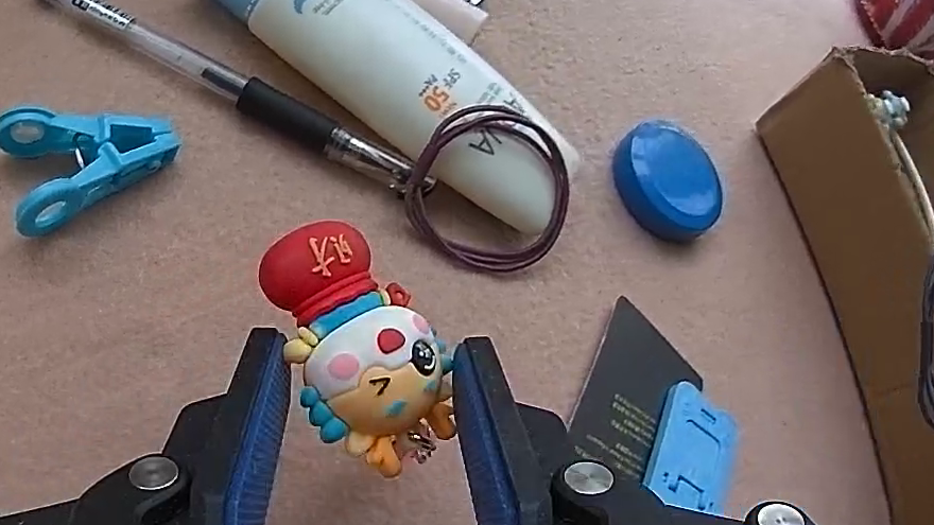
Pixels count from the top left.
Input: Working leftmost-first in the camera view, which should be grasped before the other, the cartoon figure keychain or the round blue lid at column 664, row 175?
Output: The cartoon figure keychain.
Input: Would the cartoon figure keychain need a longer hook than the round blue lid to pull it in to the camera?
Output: No.
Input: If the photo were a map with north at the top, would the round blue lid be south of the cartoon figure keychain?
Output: No.
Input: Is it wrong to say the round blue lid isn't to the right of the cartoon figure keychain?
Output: Yes.
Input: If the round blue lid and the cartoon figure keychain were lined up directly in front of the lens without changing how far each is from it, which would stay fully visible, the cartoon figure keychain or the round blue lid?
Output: The cartoon figure keychain.
